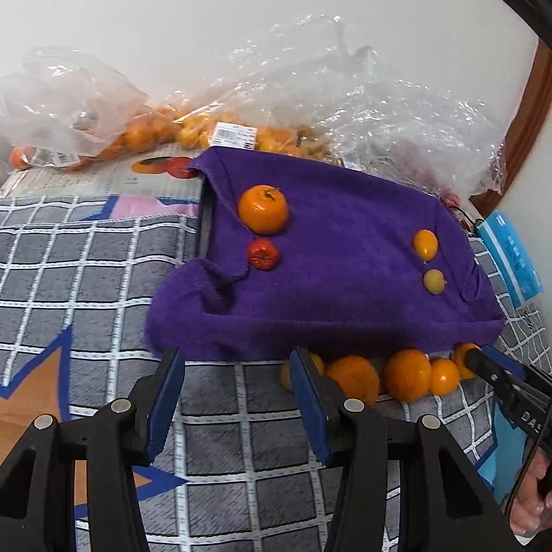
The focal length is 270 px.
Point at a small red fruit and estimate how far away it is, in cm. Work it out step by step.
Pixel: (262, 251)
Endpoints: (250, 242), (274, 266)
Size in the image = √((274 - 250)² + (266 - 242)²) = 34 px
Actual size ≈ 2.6 cm
Depth = focal length × actual size / size in the image = 270 × 2.6 / 34 = 20.6 cm
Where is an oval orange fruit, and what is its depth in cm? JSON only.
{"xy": [407, 371], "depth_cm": 15.5}
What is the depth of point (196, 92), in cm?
28.4
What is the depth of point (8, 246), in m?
0.190
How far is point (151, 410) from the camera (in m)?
0.073
